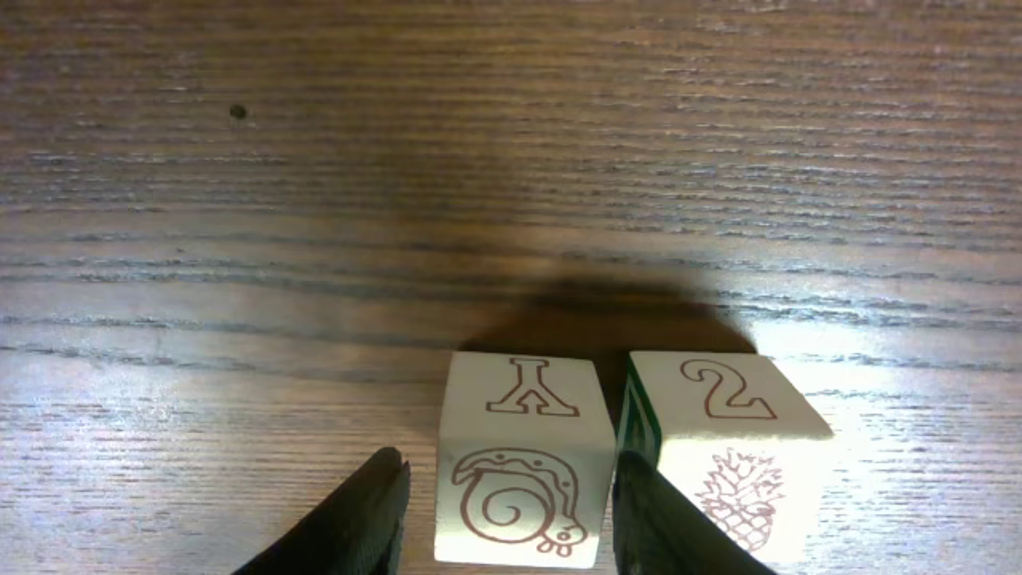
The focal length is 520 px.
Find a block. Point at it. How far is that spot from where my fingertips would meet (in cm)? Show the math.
Where the fingertips would meet: pixel (505, 476), depth ≈ 9.5 cm
Block: pixel (527, 430), depth ≈ 8.9 cm
Forward = object depth − fingertip depth = 8.9 − 9.5 = -0.6 cm
Right of the fingertips ≈ 0.4 cm
Down from the fingertips ≈ -1.0 cm
Straight-line distance = √(forward² + right² + down²) = √((-0.6)² + 0.4² + (-1.0)²) = 1.2 cm
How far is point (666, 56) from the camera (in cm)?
9.3
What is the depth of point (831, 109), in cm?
9.6
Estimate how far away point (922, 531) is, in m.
0.134
